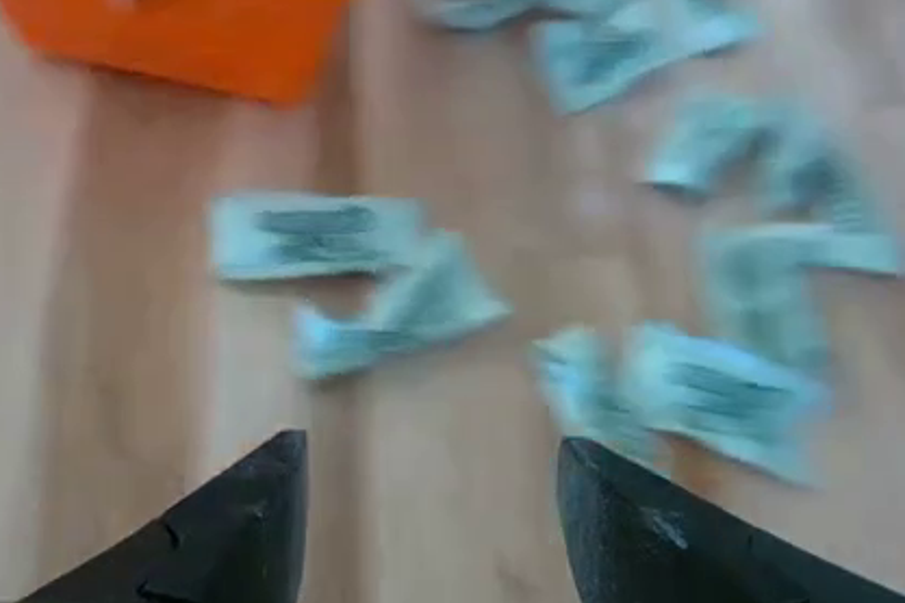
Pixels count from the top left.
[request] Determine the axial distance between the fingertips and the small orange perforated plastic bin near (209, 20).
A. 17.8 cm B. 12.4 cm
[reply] B.
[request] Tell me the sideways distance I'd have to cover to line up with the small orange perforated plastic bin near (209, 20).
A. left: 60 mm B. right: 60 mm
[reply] A.
